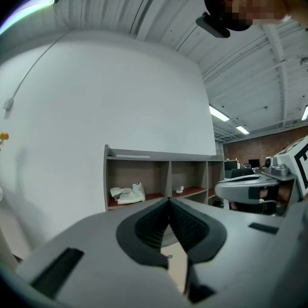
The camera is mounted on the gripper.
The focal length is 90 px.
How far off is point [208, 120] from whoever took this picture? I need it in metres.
Roughly 0.860 m
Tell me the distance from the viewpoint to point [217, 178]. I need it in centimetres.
Roughly 69.6 cm
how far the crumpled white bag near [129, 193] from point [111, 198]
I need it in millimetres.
Roughly 121 mm
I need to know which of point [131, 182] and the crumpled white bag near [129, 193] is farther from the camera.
Point [131, 182]
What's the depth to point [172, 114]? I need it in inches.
Roughly 26.9 in
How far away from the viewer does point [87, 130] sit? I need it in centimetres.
Roughly 47.0 cm
